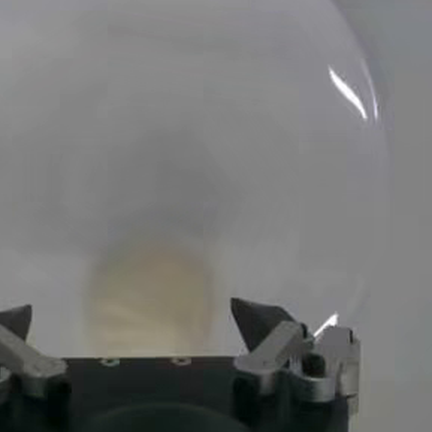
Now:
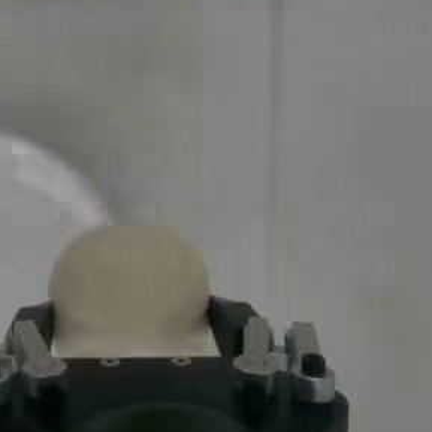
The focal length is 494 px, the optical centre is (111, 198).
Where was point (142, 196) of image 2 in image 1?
[389, 46]
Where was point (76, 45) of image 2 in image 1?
out of view
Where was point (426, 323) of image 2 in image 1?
out of view
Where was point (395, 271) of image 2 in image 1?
out of view
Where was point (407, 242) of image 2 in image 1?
out of view
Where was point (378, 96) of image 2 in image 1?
out of view
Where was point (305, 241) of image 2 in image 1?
out of view
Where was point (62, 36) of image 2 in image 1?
out of view
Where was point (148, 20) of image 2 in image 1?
out of view
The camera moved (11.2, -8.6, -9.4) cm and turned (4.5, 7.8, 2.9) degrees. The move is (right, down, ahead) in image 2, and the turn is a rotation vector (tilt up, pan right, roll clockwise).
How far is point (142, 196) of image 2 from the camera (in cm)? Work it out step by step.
Same point in image 1: (389, 46)
Lens distortion: small
Without the rotation = (389, 46) rotated by (-4.5, -7.8, -2.9) degrees = (295, 84)
Shift in x = 295 − 142 = 153 px
Pixels from centre = 295 − 111 = 184 px
Depth = (focal length × move right − pixels from centre × move ahead) ÷ shift = (494 × 11.2 − 184 × (-9.4)) ÷ 153 = (5532.8 − (-1729.6)) ÷ 153 = 7262.4 ÷ 153 = 47.5 cm
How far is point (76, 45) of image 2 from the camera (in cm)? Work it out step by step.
Same point in image 1: out of view, so can't triangulate
Depth by eye ≈ 45.1 cm
